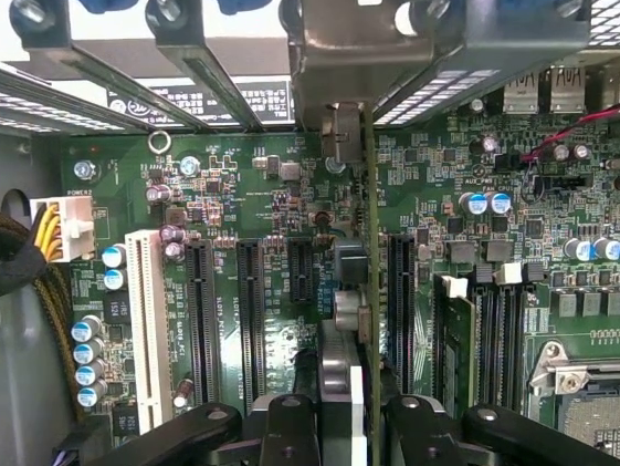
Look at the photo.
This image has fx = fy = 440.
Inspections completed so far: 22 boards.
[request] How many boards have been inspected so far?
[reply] 22 boards.
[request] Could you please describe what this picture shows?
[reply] The picture shows the inside of an open computer case, with a green circuit board carrying slots, capacitors and cables, a card standing upright on it, and black gripper parts at the bottom edge.
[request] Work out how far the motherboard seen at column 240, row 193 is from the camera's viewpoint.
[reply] The motherboard seen at column 240, row 193 sits about 6.9 inches away.
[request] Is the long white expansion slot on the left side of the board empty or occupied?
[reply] The long white expansion slot is empty.
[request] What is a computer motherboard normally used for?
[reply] It is normally used to connect a computer's components so that they can communicate and receive power.
